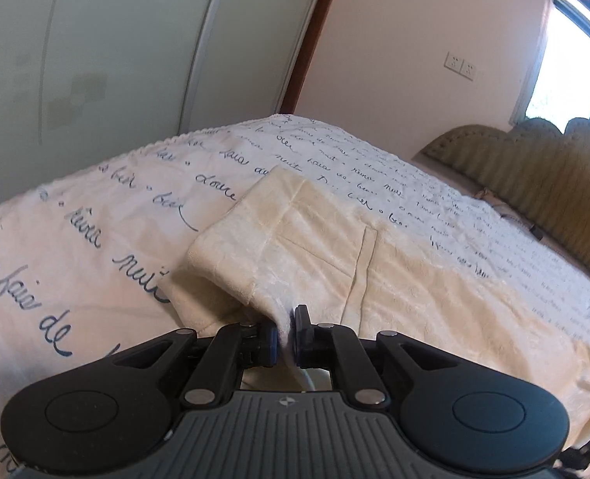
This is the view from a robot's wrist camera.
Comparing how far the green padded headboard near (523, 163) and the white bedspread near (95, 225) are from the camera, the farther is the green padded headboard.
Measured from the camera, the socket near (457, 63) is 1.137 m away.
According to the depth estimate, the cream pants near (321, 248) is 0.202 m from the camera.
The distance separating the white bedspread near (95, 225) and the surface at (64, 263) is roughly 0.042 m.
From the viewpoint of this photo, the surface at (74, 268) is 0.141 m away.
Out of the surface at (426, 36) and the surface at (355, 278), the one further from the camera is the surface at (426, 36).
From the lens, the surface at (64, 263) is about 0.139 m away.
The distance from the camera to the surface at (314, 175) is 0.383 m.
